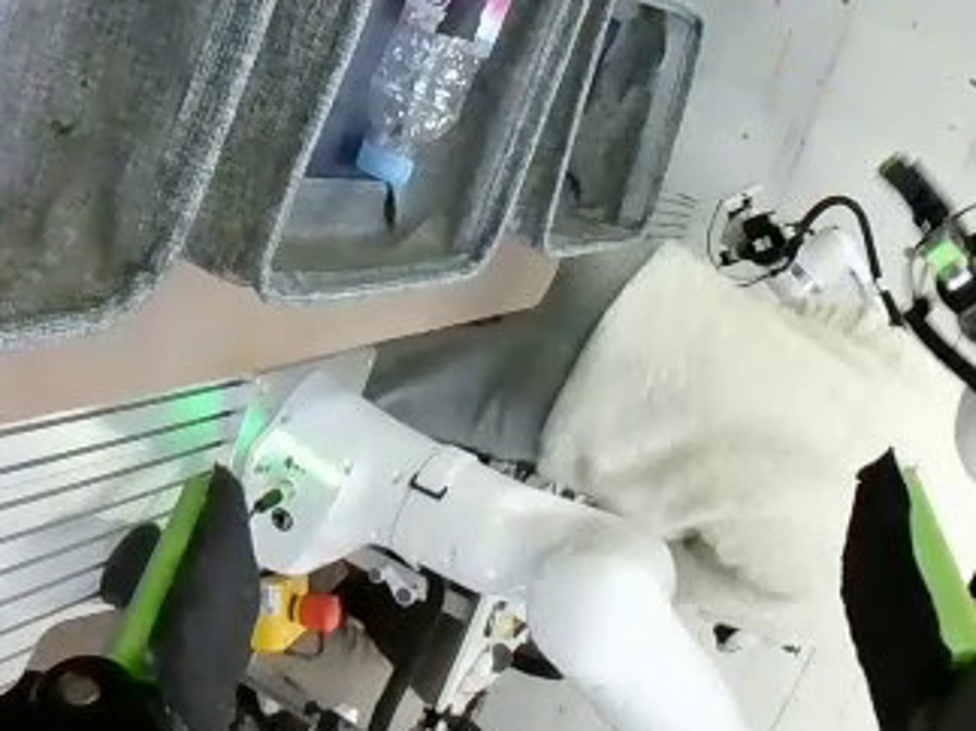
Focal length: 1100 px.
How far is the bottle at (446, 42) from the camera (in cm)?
62.3
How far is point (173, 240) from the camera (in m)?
0.352
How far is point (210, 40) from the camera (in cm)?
34.6
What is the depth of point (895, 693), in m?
0.112
